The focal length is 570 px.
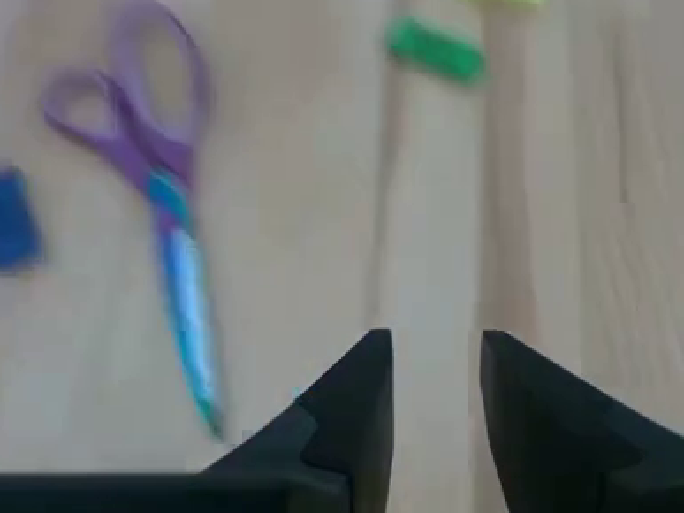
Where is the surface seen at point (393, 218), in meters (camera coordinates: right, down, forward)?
(0.023, -0.017, 0.256)

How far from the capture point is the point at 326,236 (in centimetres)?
25.4

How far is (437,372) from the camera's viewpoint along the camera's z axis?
0.234 meters

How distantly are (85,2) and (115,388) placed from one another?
7.65 inches

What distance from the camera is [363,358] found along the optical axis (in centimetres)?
9.2

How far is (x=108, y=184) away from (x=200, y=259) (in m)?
0.056

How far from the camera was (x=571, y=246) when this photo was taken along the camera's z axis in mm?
251

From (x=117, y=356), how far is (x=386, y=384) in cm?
18.2

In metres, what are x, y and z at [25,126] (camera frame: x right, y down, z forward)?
(-0.144, -0.060, 0.273)

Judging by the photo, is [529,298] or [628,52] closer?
[529,298]

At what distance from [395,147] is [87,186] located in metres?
0.139

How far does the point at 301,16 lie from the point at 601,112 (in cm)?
15.9

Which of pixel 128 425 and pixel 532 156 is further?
pixel 532 156

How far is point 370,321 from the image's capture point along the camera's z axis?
24.1cm

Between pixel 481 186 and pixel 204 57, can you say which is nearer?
pixel 481 186

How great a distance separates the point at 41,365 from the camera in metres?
0.237

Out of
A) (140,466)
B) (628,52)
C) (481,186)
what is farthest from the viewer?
(628,52)

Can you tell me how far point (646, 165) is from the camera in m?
0.264

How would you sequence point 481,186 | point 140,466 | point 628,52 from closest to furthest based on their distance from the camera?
point 140,466 < point 481,186 < point 628,52

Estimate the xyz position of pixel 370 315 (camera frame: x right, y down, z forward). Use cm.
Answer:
(1.2, 2.5, 24.2)

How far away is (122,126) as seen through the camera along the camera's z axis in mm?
263

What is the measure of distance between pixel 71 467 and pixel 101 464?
1.1 centimetres

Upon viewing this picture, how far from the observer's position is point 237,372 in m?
0.235
